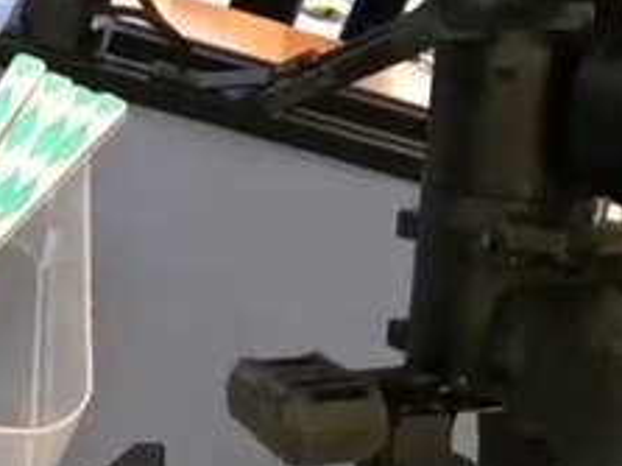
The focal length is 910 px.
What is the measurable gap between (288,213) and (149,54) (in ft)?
0.50

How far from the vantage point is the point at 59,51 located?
57.5 centimetres

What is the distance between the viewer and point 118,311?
447 mm

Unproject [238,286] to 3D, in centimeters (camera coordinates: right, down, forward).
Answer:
(-4.1, 2.9, 49.4)

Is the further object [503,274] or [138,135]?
[138,135]

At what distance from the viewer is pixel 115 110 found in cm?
40.3

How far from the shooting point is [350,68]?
591 millimetres

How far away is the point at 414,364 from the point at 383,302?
0.690 ft

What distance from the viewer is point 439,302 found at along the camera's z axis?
12.07 inches

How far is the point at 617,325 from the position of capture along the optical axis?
0.28 metres

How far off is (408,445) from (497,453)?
0.225 feet

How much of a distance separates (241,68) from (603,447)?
0.42 metres

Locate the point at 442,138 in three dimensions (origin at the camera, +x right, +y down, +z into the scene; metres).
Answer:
(0.041, -0.030, 0.306)

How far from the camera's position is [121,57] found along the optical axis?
0.60 m

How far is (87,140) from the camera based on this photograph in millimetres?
391

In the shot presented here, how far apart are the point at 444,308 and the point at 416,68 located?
47.1cm

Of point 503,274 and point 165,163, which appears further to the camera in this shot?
point 165,163

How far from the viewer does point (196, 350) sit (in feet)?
1.46

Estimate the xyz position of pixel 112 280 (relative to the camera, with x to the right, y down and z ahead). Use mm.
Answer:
(-103, 25, 461)

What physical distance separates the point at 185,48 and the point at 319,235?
0.545 feet
